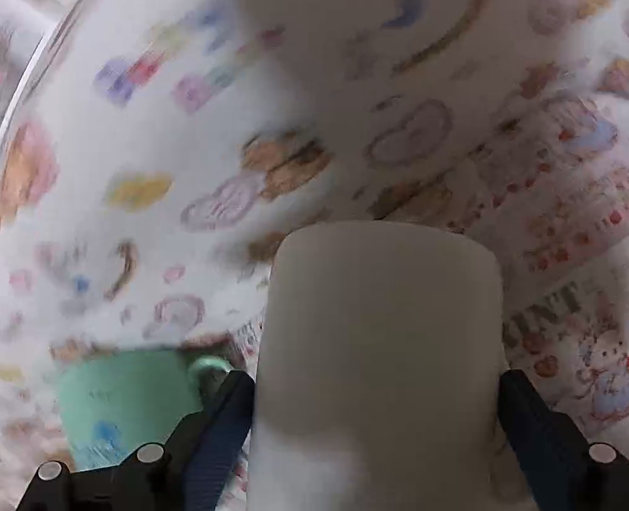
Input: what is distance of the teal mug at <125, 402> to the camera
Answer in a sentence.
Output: It's roughly 0.158 m from the lens.
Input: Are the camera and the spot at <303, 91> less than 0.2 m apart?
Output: yes
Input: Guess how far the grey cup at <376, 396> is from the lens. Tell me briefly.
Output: 0.092 m or so.
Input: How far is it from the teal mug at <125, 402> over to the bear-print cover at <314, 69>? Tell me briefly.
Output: approx 0.160 m
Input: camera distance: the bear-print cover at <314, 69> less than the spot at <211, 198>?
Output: yes
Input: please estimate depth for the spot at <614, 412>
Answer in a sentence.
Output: It's about 0.102 m away.
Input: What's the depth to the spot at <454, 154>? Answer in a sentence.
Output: It's 0.153 m away.
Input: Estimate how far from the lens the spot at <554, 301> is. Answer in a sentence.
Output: The camera is 0.126 m from the spot at <554, 301>.
